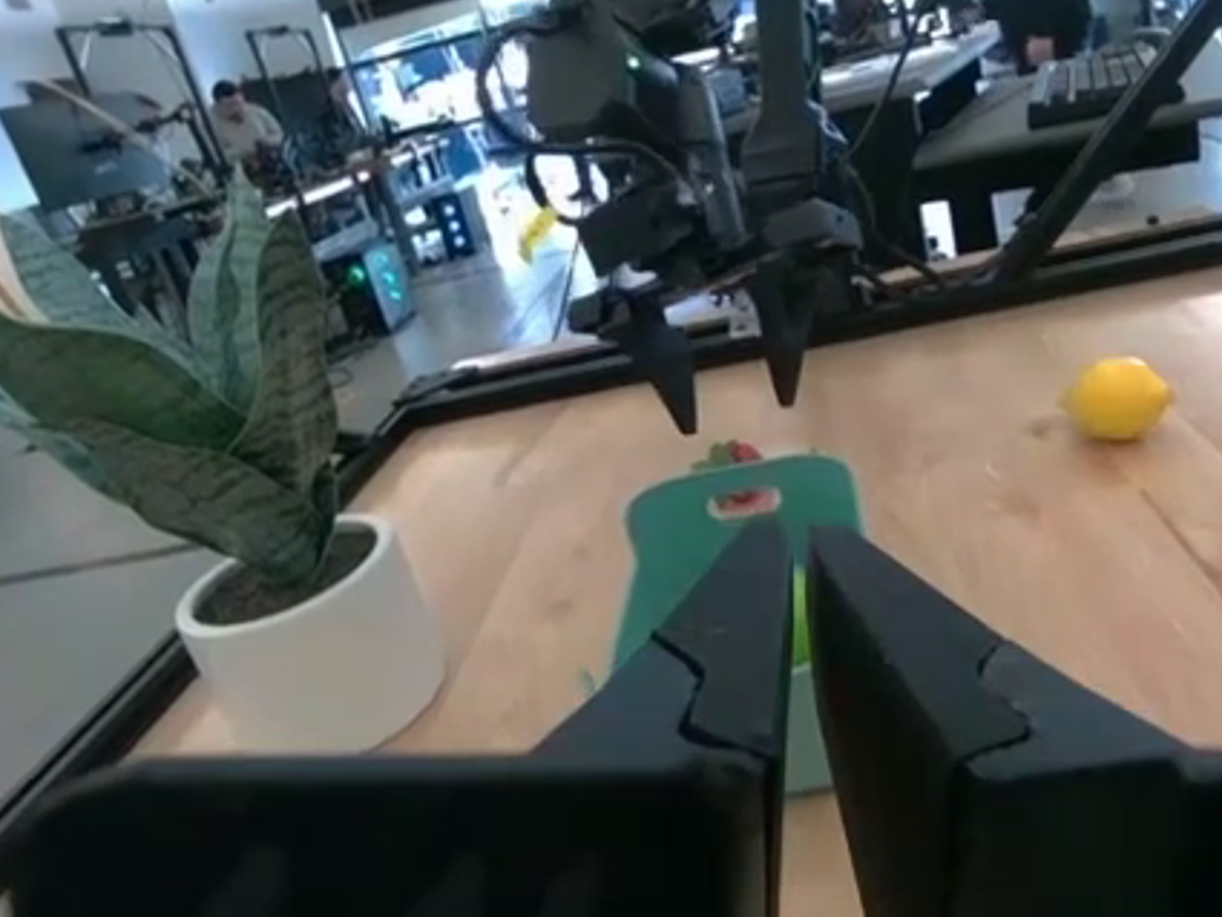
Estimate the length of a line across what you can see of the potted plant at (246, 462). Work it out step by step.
Real size ≈ 25.0 cm
Edge pixels: (4, 225), (442, 653)
Apparent size = √((442 - 4)² + (653 - 225)²) = 612 px
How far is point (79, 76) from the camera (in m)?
4.123
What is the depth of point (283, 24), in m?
4.533
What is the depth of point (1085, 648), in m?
0.353
